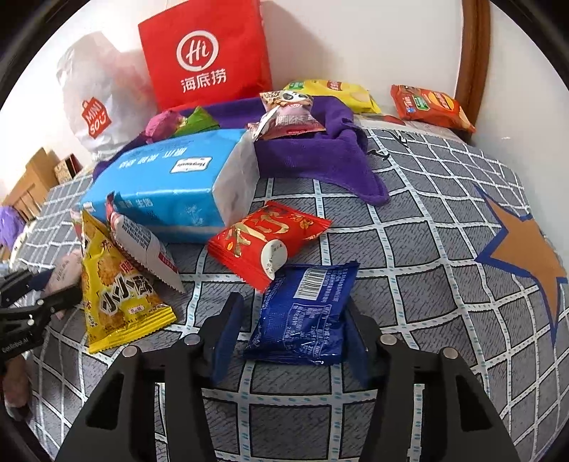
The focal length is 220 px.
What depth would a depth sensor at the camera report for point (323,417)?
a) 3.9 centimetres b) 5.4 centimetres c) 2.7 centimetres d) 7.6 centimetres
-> d) 7.6 centimetres
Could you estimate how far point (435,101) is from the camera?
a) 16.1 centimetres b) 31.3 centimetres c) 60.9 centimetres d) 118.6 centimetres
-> b) 31.3 centimetres
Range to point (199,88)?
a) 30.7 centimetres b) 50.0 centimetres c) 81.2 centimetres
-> a) 30.7 centimetres
